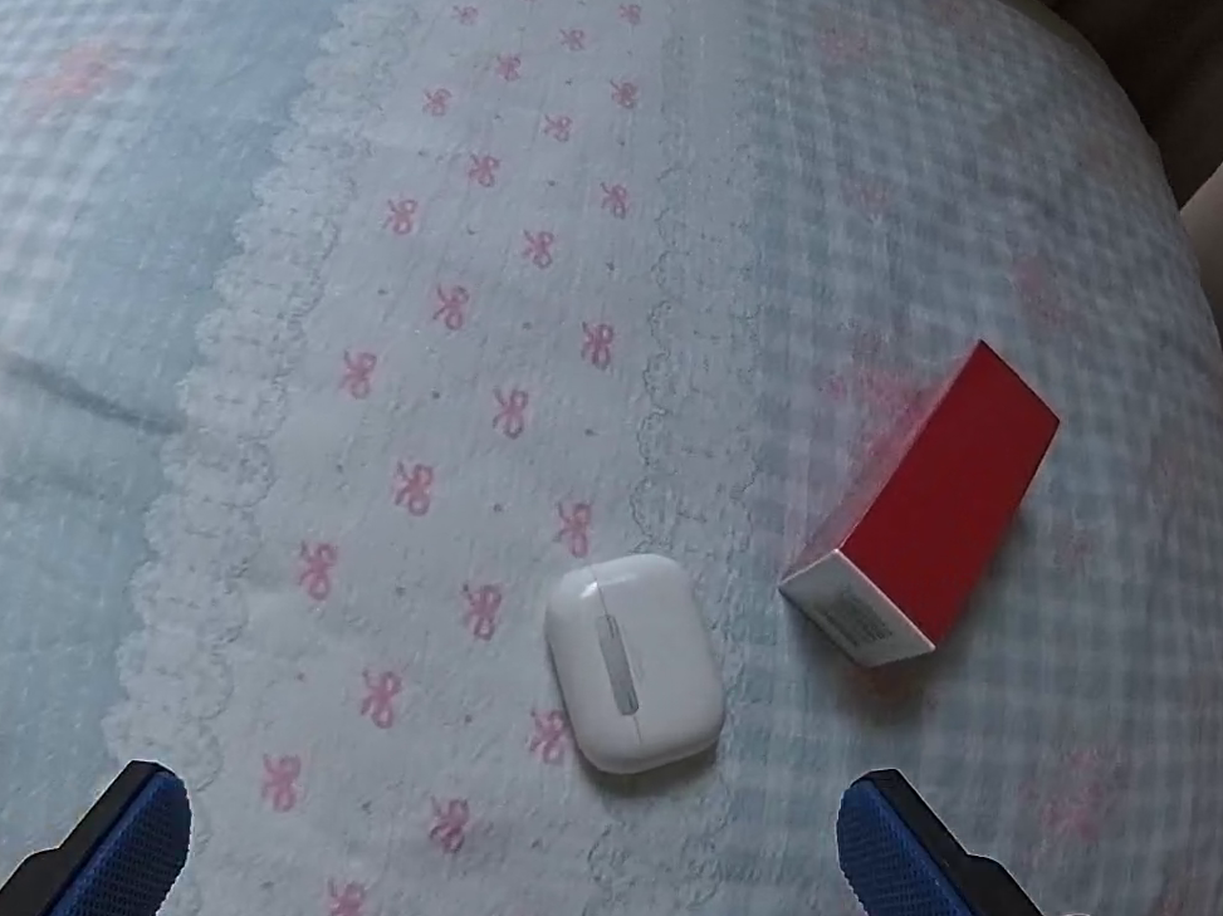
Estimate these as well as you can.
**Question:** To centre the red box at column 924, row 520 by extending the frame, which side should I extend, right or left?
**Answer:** Right.

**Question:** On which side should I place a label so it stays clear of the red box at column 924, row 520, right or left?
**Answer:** Left.

